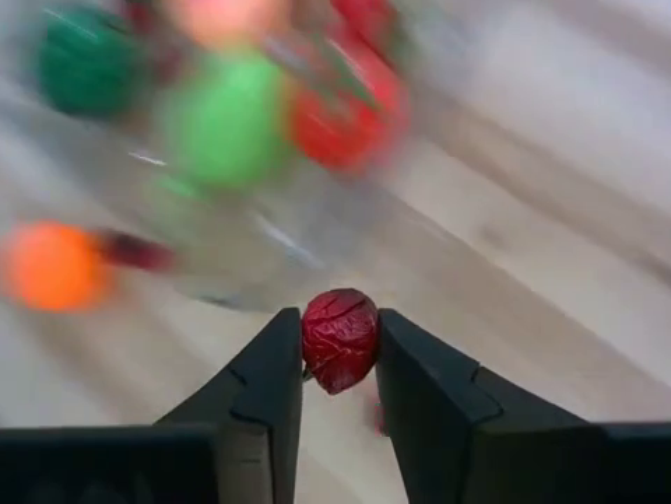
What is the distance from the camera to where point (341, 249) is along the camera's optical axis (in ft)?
0.791

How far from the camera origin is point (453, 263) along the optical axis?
22.9 centimetres

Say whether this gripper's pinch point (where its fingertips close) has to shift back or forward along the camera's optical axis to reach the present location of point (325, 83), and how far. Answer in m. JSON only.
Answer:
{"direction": "forward", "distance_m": 0.084}

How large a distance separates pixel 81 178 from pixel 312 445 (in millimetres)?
215

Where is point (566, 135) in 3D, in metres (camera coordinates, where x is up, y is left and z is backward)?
(0.055, -0.109, -0.221)

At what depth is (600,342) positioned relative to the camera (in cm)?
21.3

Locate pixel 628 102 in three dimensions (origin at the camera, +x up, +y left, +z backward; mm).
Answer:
(68, -134, -216)

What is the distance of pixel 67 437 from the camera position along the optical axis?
0.109 ft

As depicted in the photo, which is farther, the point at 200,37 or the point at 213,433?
the point at 200,37

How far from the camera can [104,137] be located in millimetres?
277

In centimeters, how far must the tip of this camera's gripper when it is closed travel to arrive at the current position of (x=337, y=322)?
1.4

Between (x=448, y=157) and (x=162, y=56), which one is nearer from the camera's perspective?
(x=448, y=157)

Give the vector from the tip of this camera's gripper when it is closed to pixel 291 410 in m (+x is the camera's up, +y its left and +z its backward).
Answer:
(-0.008, 0.011, 0.035)

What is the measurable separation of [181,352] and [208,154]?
116 mm

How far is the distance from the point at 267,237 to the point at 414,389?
0.180 m

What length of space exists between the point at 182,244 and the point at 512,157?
0.183 m

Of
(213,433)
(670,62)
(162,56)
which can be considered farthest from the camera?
(162,56)

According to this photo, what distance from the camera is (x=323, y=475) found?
23.7cm

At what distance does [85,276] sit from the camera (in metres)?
0.251

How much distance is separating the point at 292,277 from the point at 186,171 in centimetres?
7.8

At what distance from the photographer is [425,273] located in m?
0.231

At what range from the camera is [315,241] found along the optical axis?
0.802 feet

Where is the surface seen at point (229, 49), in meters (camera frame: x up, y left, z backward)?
(0.103, 0.054, -0.228)

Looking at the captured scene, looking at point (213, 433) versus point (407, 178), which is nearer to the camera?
point (213, 433)

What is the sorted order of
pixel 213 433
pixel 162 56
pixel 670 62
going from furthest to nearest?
pixel 162 56 → pixel 670 62 → pixel 213 433

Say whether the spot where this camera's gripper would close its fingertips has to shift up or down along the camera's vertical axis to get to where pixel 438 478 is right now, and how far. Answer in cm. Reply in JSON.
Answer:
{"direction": "down", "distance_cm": 1.7}
